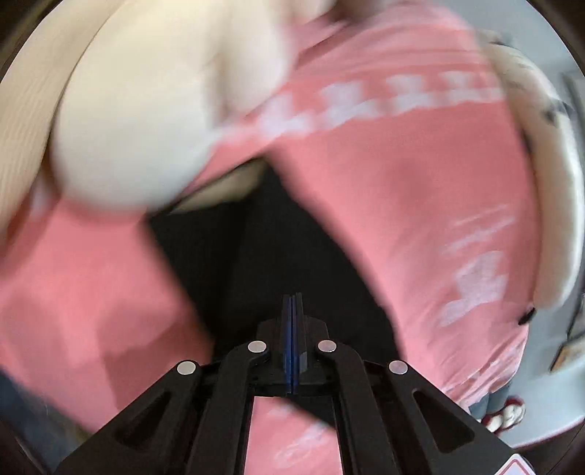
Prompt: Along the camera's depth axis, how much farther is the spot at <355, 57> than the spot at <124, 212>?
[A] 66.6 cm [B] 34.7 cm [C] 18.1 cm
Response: C

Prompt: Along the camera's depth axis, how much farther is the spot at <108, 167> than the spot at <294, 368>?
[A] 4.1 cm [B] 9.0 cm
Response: A

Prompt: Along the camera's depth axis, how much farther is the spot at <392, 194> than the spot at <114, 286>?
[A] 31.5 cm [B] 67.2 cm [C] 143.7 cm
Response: A

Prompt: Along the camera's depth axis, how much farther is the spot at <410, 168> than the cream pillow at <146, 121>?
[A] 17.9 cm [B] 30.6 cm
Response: B

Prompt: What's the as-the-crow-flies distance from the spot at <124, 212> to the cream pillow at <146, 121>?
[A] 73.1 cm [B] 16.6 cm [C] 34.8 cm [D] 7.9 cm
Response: D

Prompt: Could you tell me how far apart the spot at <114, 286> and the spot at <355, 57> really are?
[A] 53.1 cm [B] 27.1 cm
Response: A

